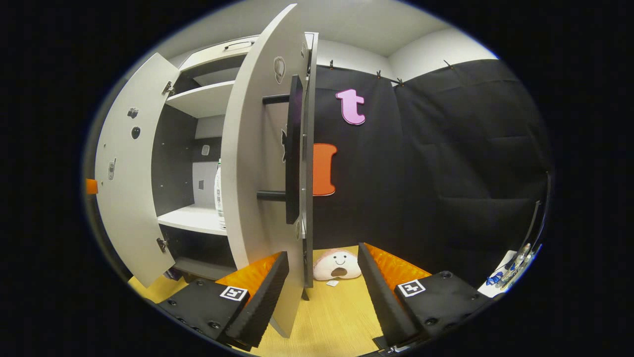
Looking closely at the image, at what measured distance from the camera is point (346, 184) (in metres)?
0.90

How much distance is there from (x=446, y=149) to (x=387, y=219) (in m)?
0.66

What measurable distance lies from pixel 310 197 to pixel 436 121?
1.02 metres

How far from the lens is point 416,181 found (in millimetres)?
911

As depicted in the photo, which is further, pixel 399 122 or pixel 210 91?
pixel 399 122

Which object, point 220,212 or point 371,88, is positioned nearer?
point 220,212

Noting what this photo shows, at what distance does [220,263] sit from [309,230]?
1.246 feet

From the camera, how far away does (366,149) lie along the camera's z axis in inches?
36.15

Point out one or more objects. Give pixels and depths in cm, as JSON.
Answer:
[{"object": "bottle", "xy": [218, 193], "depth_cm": 33.0}, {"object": "pale plush toy", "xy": [338, 265], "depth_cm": 54.3}]

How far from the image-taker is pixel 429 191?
2.706 feet

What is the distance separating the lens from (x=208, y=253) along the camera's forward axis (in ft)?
1.48

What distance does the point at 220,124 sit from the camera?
570 millimetres

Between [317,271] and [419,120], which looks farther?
[419,120]

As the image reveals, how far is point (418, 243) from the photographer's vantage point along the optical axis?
2.754 ft

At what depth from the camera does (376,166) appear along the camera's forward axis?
3.071ft

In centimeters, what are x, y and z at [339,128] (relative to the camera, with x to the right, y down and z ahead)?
(12.8, -36.1, 87.6)

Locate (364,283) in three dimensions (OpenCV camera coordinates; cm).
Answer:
(19.9, 48.3, 51.4)

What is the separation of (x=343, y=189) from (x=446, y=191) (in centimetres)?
65.4
